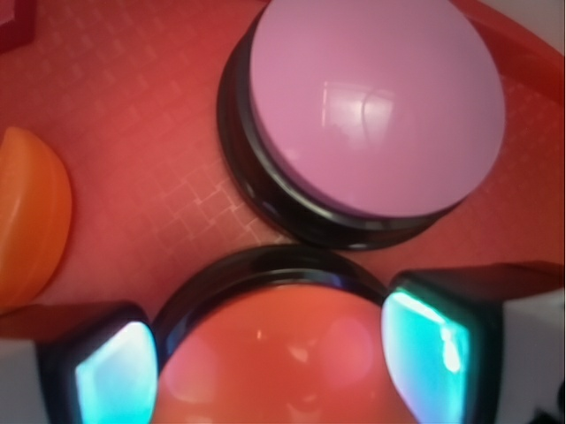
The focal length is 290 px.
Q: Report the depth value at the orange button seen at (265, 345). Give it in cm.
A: 6.4
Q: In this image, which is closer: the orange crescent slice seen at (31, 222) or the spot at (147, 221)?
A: orange crescent slice seen at (31, 222)
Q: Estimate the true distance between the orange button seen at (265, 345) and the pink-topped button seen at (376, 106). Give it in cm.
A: 6.0
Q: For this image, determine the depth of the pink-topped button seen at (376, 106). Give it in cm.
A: 6.7
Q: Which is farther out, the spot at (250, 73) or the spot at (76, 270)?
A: spot at (76, 270)
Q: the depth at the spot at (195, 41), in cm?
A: 10.0
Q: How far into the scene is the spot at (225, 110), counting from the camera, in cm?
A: 8.6
